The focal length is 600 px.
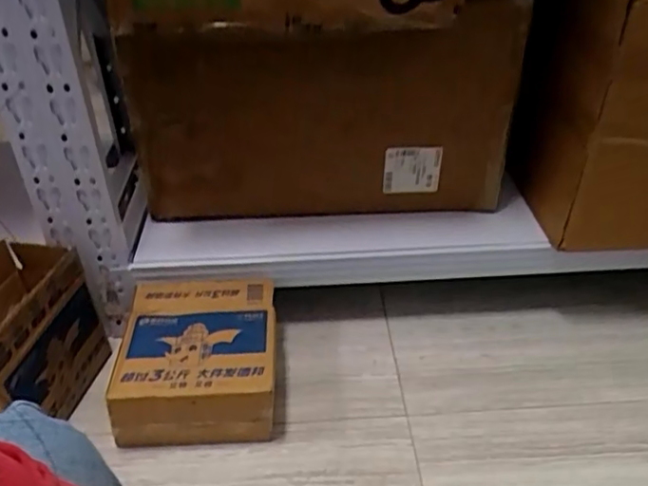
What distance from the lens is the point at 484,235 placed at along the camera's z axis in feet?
2.810

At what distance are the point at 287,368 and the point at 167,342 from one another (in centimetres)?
18.4

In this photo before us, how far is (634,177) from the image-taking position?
732 mm

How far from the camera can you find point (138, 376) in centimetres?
74.1

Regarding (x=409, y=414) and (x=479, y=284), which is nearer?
(x=409, y=414)

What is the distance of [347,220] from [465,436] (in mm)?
355

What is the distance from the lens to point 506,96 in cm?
70.4

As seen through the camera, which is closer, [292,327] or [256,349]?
[256,349]

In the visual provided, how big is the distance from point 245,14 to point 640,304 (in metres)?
0.719

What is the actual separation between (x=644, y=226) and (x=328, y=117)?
0.442 meters

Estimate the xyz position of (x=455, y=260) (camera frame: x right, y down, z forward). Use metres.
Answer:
(0.189, 0.025, 0.858)

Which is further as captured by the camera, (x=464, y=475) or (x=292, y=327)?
(x=292, y=327)

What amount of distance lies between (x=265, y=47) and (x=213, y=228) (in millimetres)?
339

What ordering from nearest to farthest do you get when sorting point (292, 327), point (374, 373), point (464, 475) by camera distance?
point (464, 475), point (374, 373), point (292, 327)

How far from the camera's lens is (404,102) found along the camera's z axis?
0.729m

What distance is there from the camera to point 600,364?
85.3cm

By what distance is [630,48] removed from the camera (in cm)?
64.3

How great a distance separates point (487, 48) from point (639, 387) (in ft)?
1.757

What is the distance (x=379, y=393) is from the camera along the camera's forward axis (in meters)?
0.810

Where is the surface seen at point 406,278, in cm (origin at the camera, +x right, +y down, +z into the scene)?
(12.1, 5.2, 87.8)

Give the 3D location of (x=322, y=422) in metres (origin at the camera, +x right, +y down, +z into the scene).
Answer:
(-0.002, 0.236, 0.784)

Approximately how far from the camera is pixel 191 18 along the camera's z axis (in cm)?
72.4

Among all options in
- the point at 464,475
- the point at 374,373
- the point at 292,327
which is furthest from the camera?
the point at 292,327
